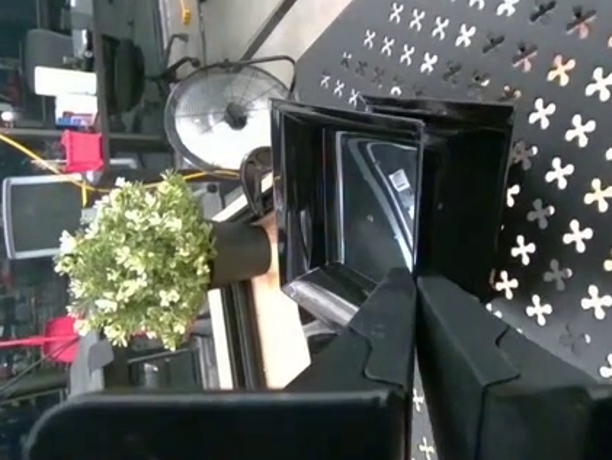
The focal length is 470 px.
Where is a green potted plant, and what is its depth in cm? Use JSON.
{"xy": [150, 255], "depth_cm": 47.2}
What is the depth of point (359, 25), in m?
0.176
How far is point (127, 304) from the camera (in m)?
0.476
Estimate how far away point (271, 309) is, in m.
0.599
